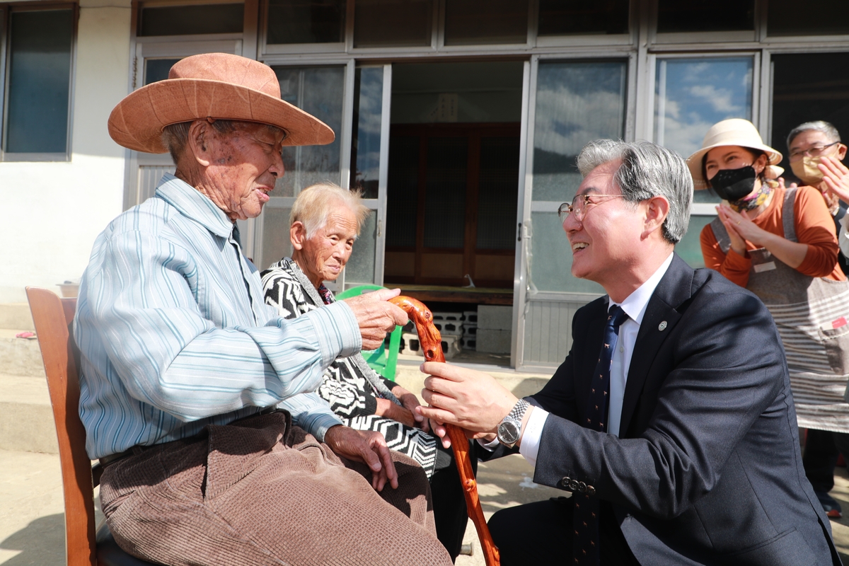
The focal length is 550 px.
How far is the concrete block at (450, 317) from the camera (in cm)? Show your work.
Endpoints: (433, 316), (463, 317)
Physical size ~ 39.3 cm
Size in pixels = sqrt((463 - 433)**2 + (317 - 316)**2) = 30 px
Distance from the camera = focal length * physical size / size in pixels = 550 * 39.3 / 30 = 720.5 cm
